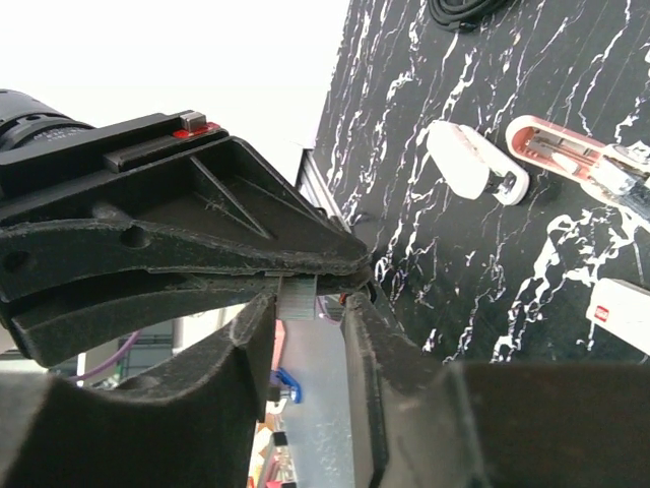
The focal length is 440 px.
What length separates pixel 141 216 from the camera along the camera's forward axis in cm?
16.3

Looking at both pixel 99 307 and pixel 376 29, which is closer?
pixel 99 307

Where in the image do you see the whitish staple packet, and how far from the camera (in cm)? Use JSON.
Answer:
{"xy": [647, 320], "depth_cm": 22.4}

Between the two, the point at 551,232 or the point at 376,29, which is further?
the point at 376,29

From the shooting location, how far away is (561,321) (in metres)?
0.297

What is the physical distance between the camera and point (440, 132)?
382 mm

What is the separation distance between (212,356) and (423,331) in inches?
15.44

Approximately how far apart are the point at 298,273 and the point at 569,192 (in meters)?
0.228

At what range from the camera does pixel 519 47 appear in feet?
1.153

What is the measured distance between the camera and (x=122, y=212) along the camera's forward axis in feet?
0.486

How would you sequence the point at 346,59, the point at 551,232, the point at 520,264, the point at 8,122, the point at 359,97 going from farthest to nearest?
the point at 346,59 > the point at 359,97 > the point at 520,264 > the point at 551,232 > the point at 8,122

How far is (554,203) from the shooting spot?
0.310m

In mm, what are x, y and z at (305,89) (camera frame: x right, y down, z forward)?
(-35, -276, 793)

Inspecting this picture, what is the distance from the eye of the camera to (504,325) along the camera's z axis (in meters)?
0.347

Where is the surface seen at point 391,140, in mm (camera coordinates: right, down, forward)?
(83, -128, 549)

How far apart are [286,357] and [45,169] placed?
83.0 cm

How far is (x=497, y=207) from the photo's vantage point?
364mm

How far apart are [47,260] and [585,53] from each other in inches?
13.13

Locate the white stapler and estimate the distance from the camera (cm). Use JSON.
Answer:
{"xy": [474, 163], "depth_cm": 32.5}
